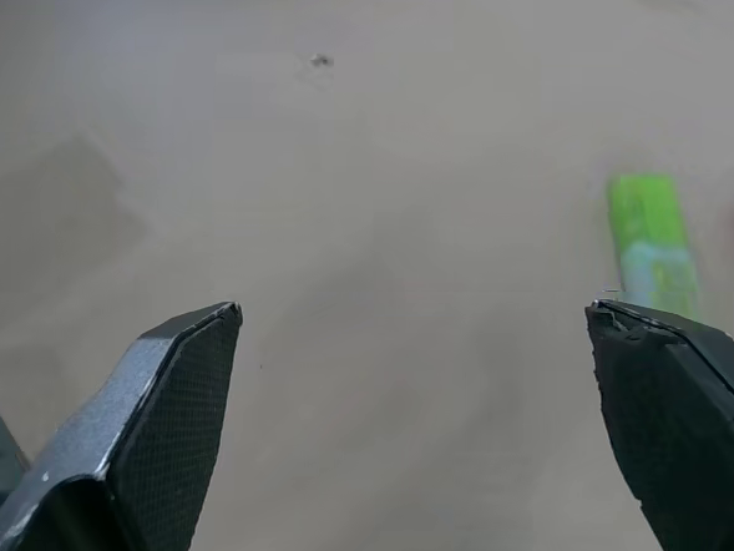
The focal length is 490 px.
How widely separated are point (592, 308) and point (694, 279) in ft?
0.367

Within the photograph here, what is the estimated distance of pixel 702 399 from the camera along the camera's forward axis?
0.064 m

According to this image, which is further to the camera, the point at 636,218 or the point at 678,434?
the point at 636,218

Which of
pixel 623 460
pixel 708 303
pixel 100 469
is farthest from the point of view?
pixel 708 303

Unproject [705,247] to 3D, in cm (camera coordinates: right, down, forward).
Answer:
(13.7, -1.1, 19.7)

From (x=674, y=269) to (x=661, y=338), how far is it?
12.8 cm

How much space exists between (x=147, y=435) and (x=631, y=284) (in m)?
0.175

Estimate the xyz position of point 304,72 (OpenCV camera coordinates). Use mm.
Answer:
(-29, -94, 228)

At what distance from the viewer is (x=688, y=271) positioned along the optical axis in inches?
7.13

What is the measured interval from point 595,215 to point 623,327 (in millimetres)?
127

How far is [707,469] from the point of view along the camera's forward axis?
0.207 ft

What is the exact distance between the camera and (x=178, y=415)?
0.233 ft

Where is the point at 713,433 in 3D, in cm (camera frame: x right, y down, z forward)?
(4.4, 2.0, 6.2)

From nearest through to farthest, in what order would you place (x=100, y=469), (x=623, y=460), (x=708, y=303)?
(x=100, y=469) < (x=623, y=460) < (x=708, y=303)

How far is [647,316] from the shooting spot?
84mm

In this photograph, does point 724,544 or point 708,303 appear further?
point 708,303

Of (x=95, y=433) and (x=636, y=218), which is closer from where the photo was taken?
(x=95, y=433)

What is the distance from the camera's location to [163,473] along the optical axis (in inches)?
2.60

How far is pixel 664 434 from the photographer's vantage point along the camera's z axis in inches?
2.82

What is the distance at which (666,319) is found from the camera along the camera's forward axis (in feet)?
0.262

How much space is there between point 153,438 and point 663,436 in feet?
0.236

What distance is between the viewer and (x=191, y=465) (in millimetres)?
75

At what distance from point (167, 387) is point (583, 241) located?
0.169 m
